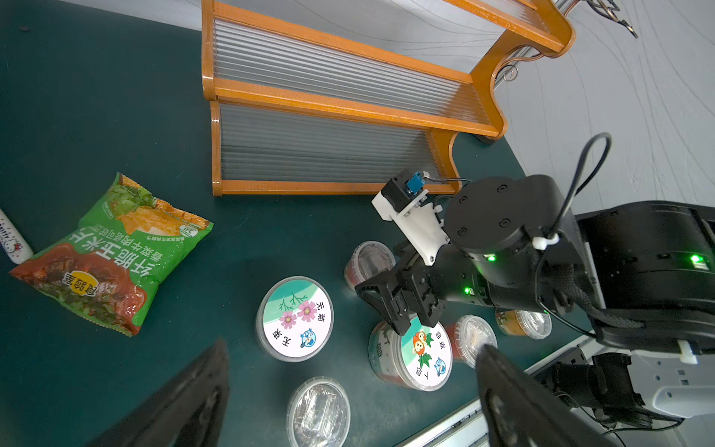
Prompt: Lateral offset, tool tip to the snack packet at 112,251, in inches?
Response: 10.2 inches to the left

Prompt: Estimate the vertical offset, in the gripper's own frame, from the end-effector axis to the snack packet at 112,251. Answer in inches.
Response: 2.6 inches down

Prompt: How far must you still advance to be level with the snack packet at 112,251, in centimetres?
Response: 16.2 centimetres

